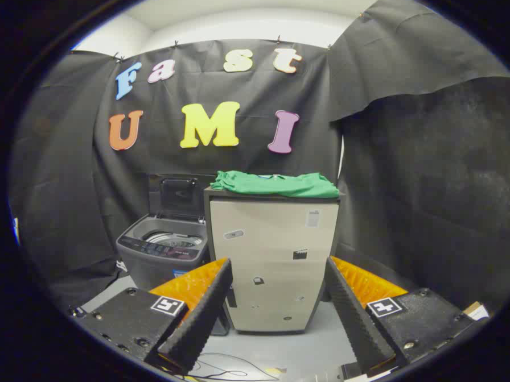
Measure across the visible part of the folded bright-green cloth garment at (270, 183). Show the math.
Real span ~ 34.7 cm
Edge pixels: (212, 182), (335, 186)
Apparent span = sqrt((335 - 212)**2 + (186 - 182)**2) = 123 px
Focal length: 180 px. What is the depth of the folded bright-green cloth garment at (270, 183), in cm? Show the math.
Depth = focal length * real span / apparent span = 180 * 34.7 / 123 = 50.8 cm
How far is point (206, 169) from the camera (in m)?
1.022
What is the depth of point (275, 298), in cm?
52.6
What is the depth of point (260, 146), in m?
1.045
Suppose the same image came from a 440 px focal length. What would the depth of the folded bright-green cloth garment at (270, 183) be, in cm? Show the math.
Depth = focal length * real span / apparent span = 440 * 34.7 / 123 = 124.1 cm
